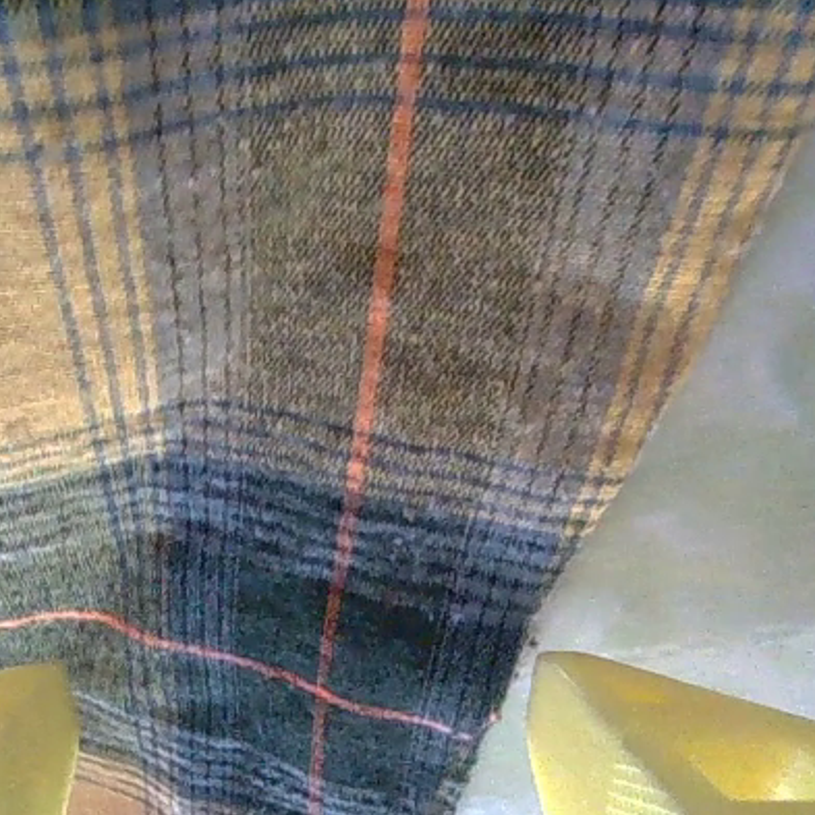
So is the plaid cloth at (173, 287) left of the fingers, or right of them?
left
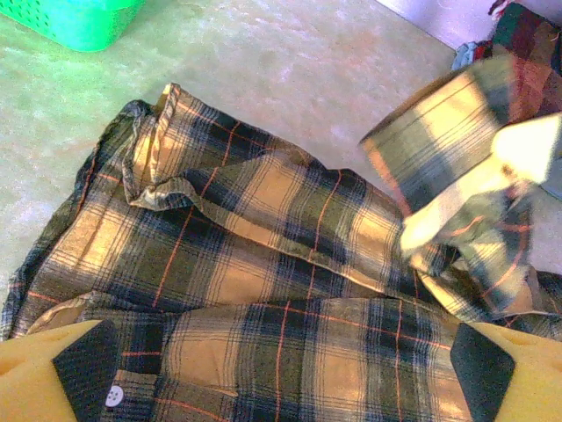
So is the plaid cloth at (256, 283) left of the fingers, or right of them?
left
